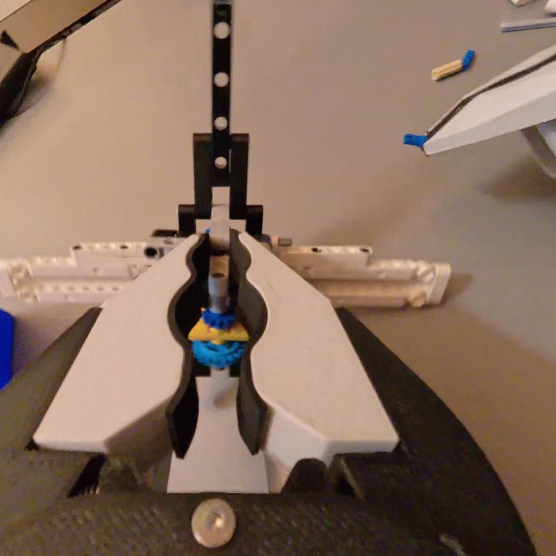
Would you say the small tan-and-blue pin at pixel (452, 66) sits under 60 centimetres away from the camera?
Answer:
yes
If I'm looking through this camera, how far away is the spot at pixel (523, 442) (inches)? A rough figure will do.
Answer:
It's roughly 8 inches from the lens.
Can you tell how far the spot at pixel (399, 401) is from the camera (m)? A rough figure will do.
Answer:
0.08 metres or so.
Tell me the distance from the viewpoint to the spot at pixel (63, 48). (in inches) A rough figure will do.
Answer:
The spot at pixel (63, 48) sits about 14 inches away.
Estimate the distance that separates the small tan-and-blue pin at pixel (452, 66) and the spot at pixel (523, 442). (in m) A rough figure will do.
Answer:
roughly 0.23 metres
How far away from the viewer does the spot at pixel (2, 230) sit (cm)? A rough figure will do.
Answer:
Close to 28 centimetres.
